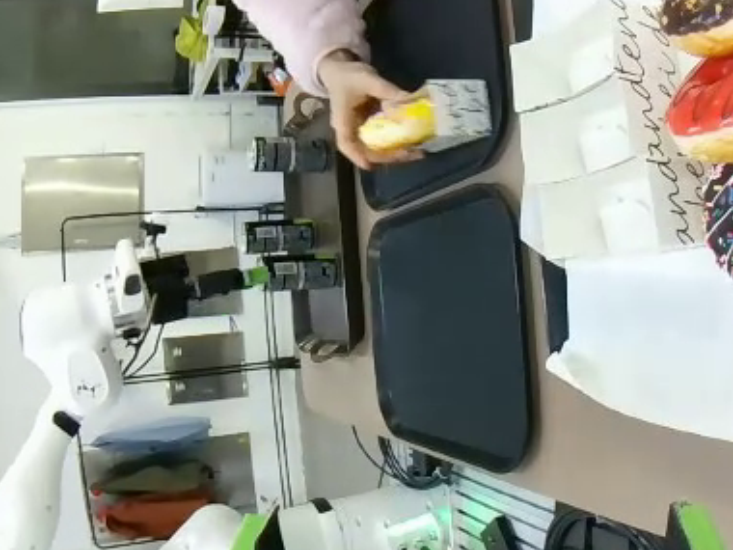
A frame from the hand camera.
distance from camera to the spot at pixel (128, 286) ... 0.864 m.
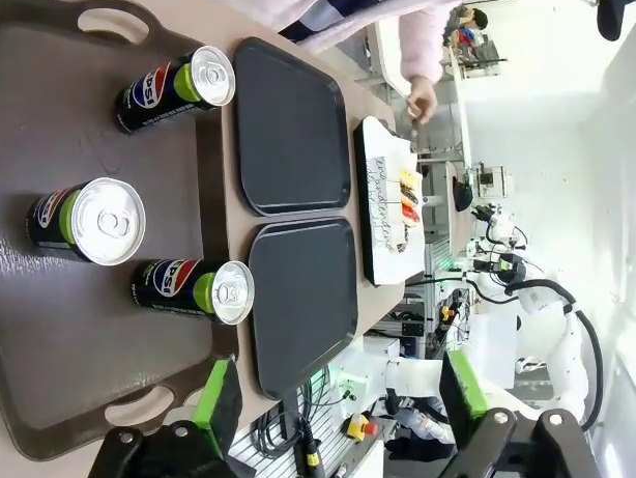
distance from camera to the spot at pixel (498, 337) ... 2.381 m.
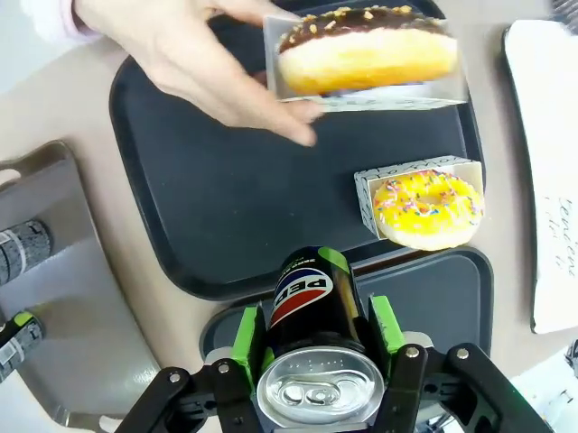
distance from camera to the spot at pixel (525, 145) ... 0.292 m.
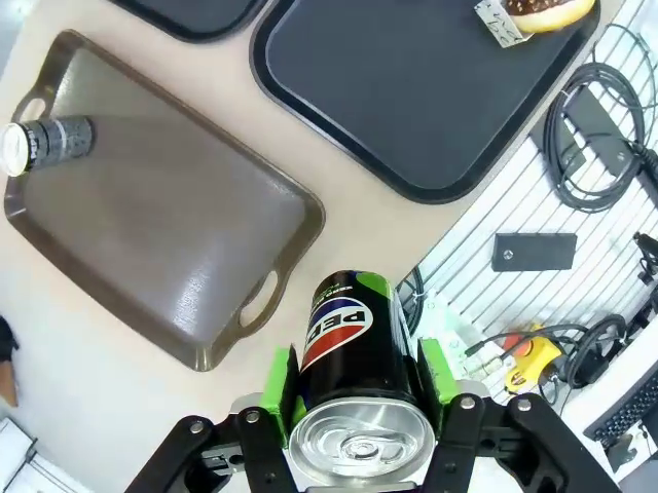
distance from camera to the spot at pixel (524, 349) ... 0.569 m.
